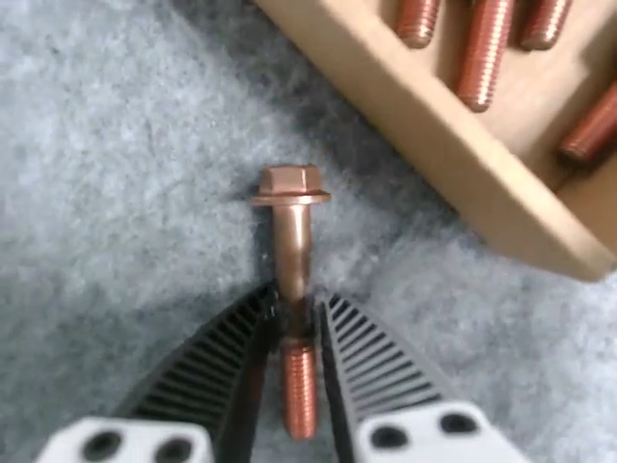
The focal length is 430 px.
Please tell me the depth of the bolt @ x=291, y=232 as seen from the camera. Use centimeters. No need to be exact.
approximately 10 centimeters

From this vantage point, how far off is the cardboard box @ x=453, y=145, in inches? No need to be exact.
approximately 3 inches

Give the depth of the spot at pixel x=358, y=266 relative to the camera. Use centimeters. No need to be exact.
approximately 11 centimeters

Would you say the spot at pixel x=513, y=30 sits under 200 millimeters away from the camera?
yes

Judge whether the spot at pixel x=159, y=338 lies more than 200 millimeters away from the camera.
no

